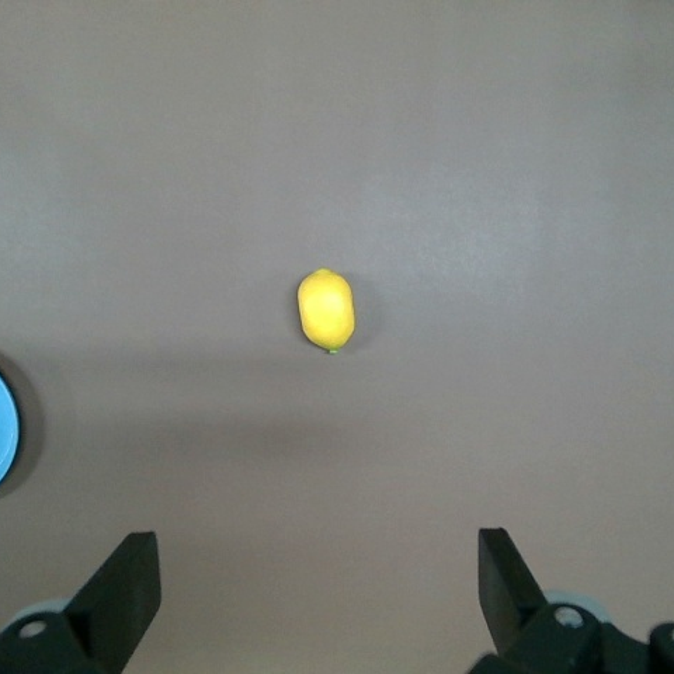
Q: How much up or down, in tool terms, separates the jaws' aim from the lemon seen at (326,311)? Reply in plain English.
A: Approximately 4.2cm up.
Q: How far away along the pointing direction is the lemon seen at (326,311) from the gripper fingertips? Reply in plain English.
A: Approx. 40.5cm.
